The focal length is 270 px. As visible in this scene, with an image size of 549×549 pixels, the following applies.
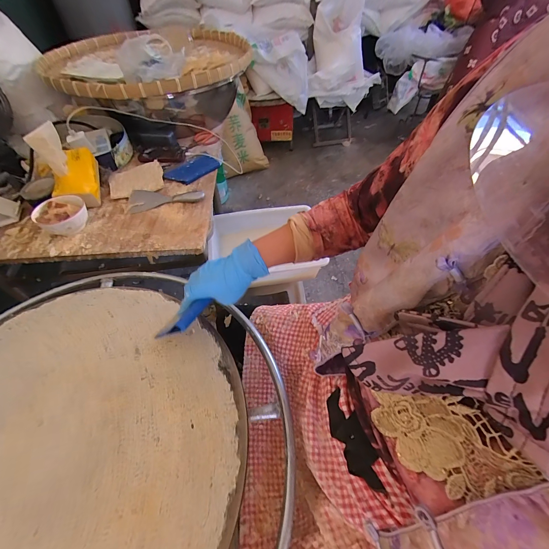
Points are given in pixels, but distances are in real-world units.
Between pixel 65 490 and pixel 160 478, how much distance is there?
5.01 inches

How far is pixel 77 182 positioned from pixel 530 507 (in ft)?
3.18

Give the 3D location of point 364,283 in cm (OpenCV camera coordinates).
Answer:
(9.6, 1.0, 29.0)

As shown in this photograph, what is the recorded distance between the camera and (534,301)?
134 millimetres

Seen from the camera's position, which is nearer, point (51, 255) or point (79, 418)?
point (79, 418)

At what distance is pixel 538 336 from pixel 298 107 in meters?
1.86

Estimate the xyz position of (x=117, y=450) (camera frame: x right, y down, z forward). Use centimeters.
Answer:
(-22.7, 25.4, 39.6)

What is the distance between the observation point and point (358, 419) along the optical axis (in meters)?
0.31

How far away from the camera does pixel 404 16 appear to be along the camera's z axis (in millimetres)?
1563

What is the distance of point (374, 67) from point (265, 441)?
7.605 feet

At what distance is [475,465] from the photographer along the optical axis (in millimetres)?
181

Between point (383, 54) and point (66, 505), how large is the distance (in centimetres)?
207.9

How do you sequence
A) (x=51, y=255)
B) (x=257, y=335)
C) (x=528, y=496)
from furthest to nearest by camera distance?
(x=51, y=255), (x=257, y=335), (x=528, y=496)

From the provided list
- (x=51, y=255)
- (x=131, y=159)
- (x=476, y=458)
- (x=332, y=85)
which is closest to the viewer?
(x=476, y=458)

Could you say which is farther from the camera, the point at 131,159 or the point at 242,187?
the point at 242,187

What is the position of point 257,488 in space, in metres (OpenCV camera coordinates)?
(-0.031, 0.385, 0.493)

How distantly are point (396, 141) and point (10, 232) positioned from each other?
7.463ft

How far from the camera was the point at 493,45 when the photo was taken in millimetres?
1168

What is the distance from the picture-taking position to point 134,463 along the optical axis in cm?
38.7

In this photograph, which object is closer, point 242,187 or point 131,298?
point 131,298

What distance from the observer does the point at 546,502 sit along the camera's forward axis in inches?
5.70

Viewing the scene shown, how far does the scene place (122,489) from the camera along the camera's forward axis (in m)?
0.37

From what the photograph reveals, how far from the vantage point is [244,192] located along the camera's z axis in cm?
173.1
